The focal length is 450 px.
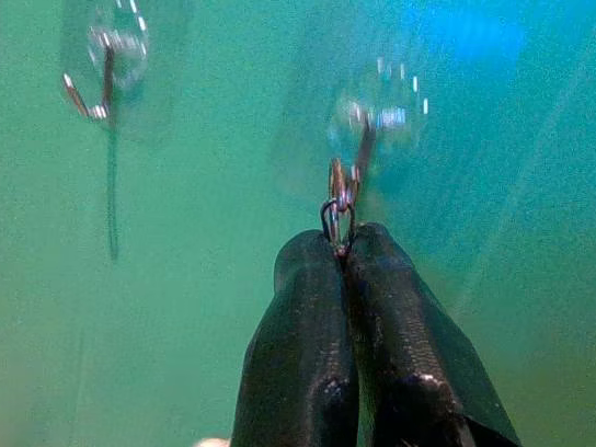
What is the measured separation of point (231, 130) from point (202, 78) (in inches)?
0.75

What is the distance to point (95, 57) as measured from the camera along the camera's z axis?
0.513 feet

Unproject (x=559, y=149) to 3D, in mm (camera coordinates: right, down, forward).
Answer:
(59, -17, 100)

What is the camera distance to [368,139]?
118 mm

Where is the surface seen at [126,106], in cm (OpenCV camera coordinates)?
(-5.9, -4.0, 15.5)

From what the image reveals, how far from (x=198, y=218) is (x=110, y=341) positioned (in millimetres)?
76

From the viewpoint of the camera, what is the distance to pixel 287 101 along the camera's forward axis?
126mm

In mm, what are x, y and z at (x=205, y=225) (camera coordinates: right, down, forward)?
(-31, 0, 149)

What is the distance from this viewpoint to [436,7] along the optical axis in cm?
10.6

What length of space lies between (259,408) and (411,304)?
0.091ft

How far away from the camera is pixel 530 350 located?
0.110 metres

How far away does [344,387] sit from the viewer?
0.060 metres

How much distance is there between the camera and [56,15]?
0.527ft

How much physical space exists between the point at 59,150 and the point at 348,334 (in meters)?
0.154

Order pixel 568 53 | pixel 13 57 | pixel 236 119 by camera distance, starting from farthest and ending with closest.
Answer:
pixel 13 57, pixel 236 119, pixel 568 53

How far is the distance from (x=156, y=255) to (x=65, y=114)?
6.4 cm

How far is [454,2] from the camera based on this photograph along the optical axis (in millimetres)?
104

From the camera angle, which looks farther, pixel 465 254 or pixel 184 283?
pixel 184 283

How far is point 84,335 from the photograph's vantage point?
19.4 centimetres

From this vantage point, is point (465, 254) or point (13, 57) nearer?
point (465, 254)

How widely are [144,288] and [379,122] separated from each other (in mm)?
108

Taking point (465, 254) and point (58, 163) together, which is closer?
point (465, 254)

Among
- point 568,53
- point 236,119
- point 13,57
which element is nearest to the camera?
point 568,53
